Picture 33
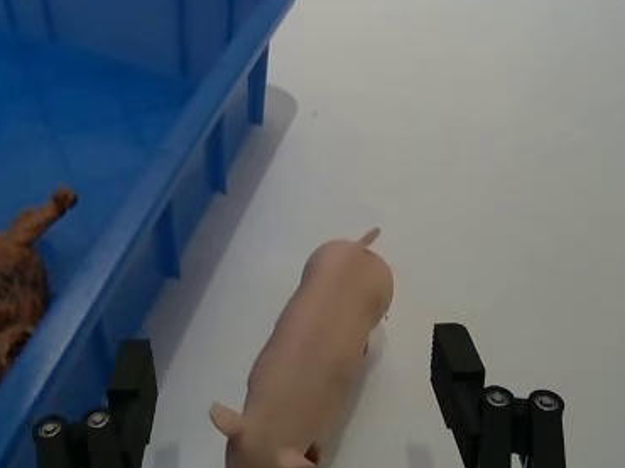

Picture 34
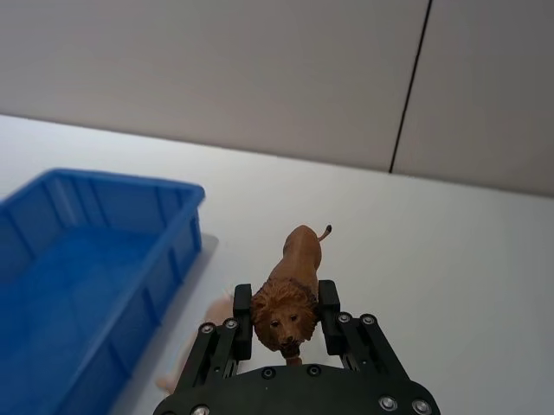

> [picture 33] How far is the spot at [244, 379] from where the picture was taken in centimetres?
23.7 cm
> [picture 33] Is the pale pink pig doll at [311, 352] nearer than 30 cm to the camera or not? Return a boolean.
true
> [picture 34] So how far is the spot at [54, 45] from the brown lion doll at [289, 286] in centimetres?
61.9 cm
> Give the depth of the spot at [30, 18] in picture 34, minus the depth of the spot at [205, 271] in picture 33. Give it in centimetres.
27.9 cm
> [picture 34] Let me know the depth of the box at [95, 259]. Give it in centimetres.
34.8 cm
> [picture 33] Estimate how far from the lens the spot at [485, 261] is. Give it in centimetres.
28.1 cm
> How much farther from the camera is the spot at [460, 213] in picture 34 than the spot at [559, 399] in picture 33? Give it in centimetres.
26.2 cm
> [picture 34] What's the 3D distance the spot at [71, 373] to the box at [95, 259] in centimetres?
17.9 cm
